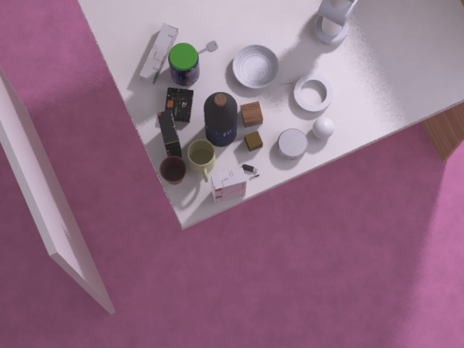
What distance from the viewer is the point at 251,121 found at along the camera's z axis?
2985 millimetres

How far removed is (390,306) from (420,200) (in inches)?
15.85

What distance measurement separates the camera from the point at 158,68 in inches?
119.27

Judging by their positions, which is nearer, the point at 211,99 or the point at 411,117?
the point at 211,99

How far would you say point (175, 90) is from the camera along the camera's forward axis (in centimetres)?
302.6

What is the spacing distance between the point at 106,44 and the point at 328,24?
0.635 metres

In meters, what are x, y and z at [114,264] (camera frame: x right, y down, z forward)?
(-0.422, 0.323, 3.875)

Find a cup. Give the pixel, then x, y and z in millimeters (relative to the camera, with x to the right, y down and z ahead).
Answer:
[173, 170], at (-162, -11, 3000)

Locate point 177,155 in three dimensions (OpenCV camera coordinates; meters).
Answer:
(-0.148, -0.051, 2.976)

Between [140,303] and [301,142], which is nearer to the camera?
[301,142]

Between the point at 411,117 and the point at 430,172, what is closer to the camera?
the point at 411,117

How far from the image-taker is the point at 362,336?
3.822 meters

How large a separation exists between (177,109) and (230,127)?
222mm

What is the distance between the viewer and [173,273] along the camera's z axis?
3.868m

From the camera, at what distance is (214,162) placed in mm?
2972

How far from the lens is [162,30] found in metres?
3.055

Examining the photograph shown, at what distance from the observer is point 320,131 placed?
2.976 meters

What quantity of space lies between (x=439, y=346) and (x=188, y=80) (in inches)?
57.55
